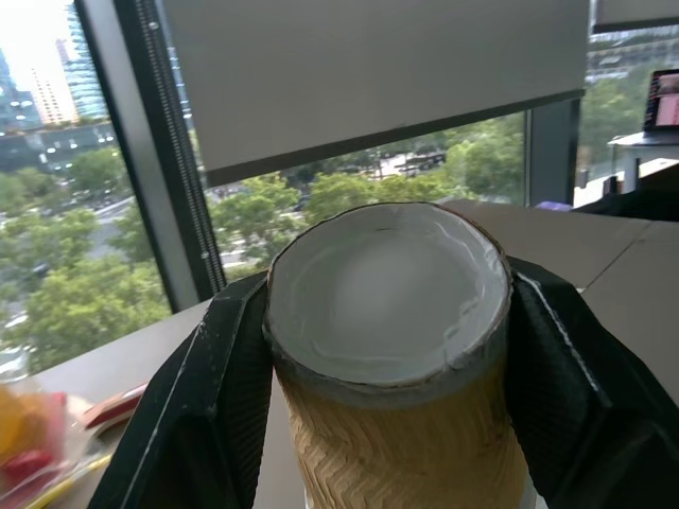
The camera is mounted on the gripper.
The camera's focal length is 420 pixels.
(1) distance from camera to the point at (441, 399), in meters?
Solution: I'd estimate 0.068 m.
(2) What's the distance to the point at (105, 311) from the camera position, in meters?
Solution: Looks like 0.910 m.
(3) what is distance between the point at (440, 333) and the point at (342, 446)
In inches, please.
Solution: The distance is about 1.1 in.
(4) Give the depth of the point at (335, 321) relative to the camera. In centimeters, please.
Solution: 8.1 cm or so.
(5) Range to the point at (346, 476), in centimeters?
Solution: Around 8.1 cm.
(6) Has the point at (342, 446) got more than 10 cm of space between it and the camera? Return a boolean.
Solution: False
